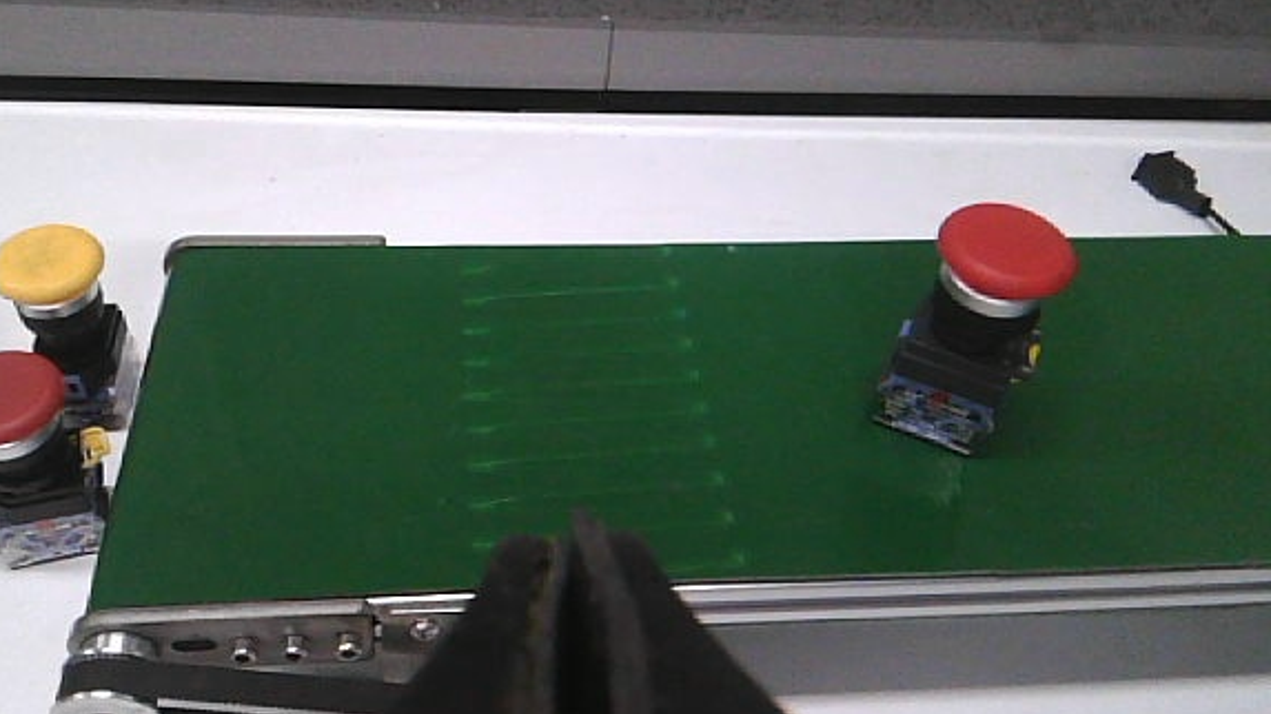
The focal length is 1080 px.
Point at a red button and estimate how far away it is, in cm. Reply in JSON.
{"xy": [1008, 251], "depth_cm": 32.0}
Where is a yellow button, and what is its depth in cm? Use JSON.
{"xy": [52, 262], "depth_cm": 38.2}
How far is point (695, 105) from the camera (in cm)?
59.4
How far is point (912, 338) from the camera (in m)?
0.34
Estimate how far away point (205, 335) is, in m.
0.37
